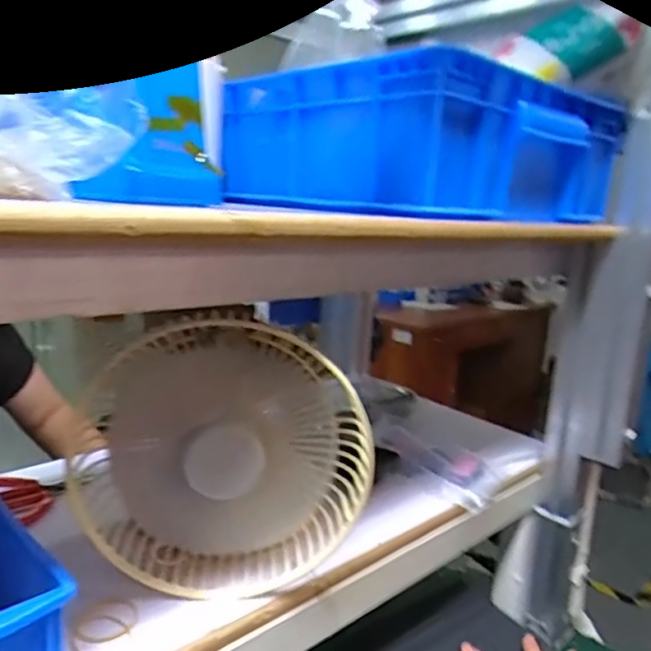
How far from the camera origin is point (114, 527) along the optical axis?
408 mm

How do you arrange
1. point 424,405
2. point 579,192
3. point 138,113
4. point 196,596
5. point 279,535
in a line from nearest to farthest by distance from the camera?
point 138,113 < point 196,596 < point 279,535 < point 579,192 < point 424,405

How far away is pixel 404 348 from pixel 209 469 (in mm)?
2234

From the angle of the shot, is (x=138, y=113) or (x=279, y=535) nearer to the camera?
(x=138, y=113)

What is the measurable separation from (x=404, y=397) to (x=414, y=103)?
1.469 feet

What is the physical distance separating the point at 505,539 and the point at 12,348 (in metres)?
0.810

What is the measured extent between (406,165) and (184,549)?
323mm

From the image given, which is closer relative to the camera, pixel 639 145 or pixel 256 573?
pixel 256 573

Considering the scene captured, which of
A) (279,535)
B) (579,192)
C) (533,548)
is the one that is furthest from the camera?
(533,548)

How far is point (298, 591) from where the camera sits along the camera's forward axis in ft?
1.437

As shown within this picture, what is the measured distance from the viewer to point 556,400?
66.6 cm

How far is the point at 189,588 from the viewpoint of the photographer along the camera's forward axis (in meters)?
0.412

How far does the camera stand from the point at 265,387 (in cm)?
42.7

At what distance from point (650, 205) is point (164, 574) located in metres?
0.526

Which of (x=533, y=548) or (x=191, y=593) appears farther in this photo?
(x=533, y=548)

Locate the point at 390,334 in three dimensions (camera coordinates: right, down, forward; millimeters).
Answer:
(279, 40, 2530)

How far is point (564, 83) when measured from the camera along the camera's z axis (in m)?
0.494

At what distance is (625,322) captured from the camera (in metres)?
0.582

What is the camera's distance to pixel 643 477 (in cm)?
257.2

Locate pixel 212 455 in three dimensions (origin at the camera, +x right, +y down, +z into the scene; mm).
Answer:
(-75, 87, 395)

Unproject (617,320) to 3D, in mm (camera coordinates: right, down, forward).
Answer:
(290, -4, 588)

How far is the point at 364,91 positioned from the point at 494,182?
117mm

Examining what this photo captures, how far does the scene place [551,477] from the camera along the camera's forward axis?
2.213 feet
